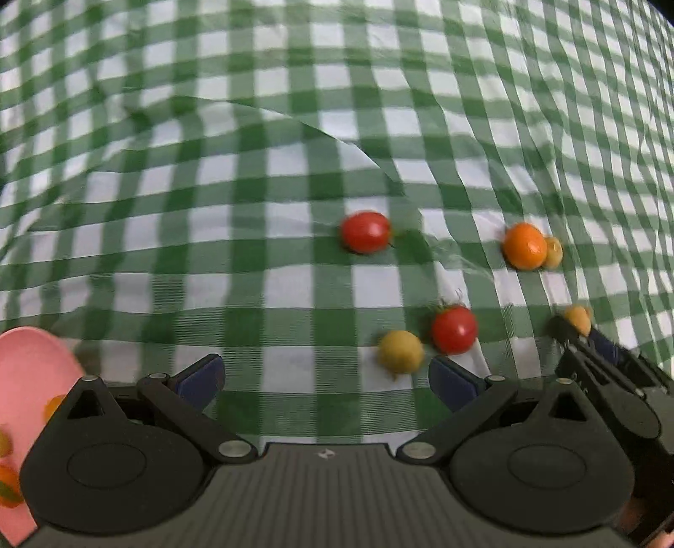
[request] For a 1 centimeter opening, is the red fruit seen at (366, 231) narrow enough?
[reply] No
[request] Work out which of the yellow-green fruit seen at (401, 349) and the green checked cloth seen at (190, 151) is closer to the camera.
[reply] Between the yellow-green fruit seen at (401, 349) and the green checked cloth seen at (190, 151), the one more in the foreground is the yellow-green fruit.
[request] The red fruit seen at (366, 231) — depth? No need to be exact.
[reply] In camera coordinates, the red fruit seen at (366, 231) has a depth of 8 inches.
